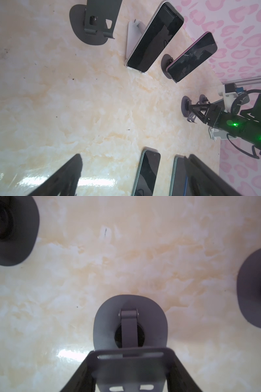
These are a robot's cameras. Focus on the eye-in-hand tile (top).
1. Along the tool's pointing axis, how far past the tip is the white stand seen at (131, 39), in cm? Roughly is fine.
28 cm
